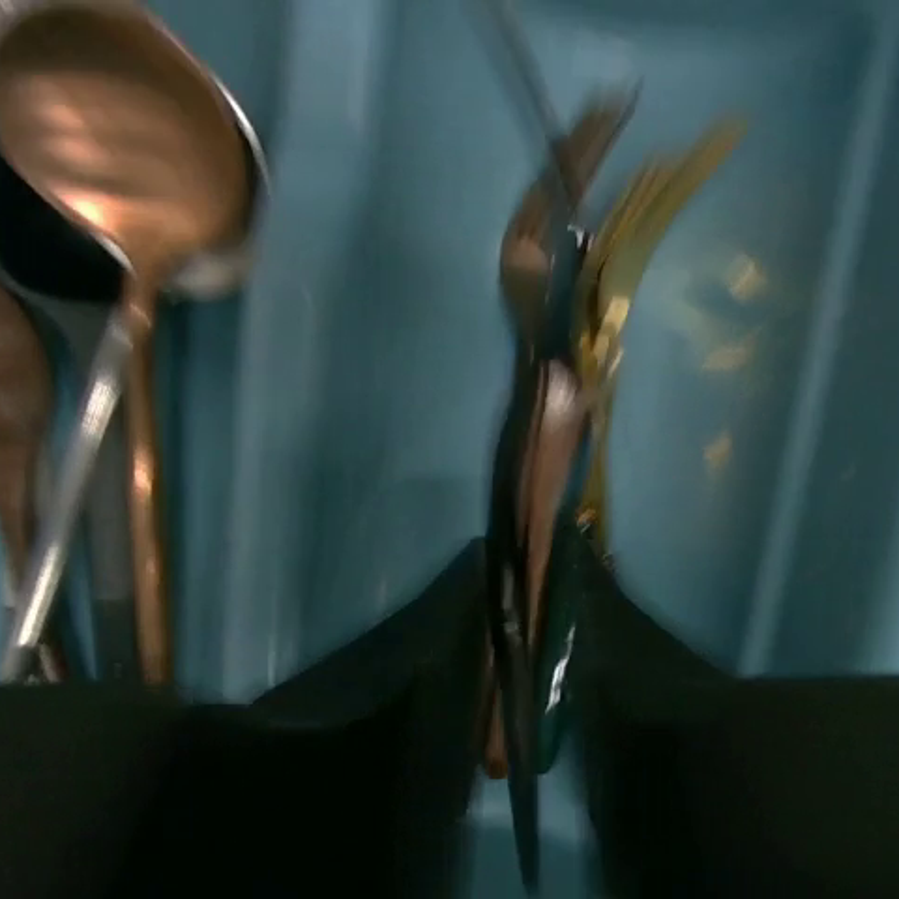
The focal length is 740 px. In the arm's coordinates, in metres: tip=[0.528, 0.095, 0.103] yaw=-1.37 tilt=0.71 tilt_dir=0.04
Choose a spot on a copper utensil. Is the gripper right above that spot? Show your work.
Copper utensil: at (113, 122)
Spot straight below the gripper: (509, 491)
Error right in the image ≈ -0.076 m
Error up in the image ≈ 0.083 m
Image right, in the arm's axes = (cos(yaw), sin(yaw)) = (cos(-1.37), sin(-1.37)) = (0.199, -0.980)
Image up, in the arm's axes = (-sin(yaw), cos(yaw)) = (0.980, 0.199)
Move = error right × image right + error up × image up = -0.076 × (0.199, -0.980) + 0.083 × (0.980, 0.199) = (0.066, 0.091) m
New position = tip + move = (0.528, 0.095) + (0.066, 0.091) = (0.594, 0.186) m
Length of the move = √(0.066² + 0.091²) = 0.112 m
Lined up (within 0.02 m)? 0.112 ≥ 0.02, so no
